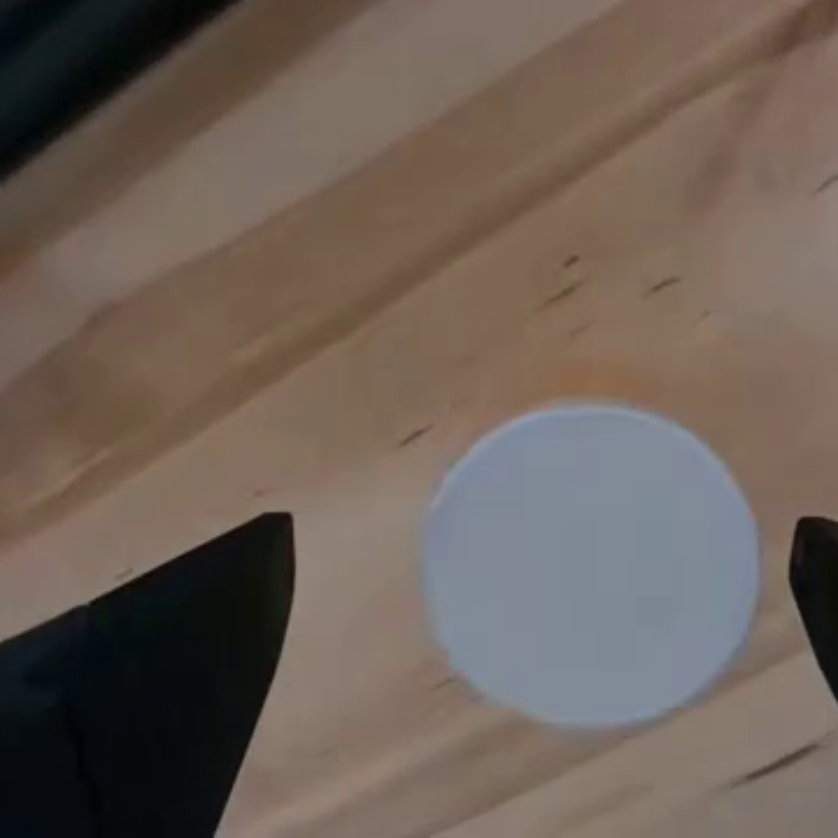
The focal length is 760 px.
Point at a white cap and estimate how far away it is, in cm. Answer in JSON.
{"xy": [592, 562], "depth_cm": 9.8}
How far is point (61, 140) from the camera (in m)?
0.160
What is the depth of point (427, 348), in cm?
16.2
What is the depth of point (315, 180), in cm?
15.7
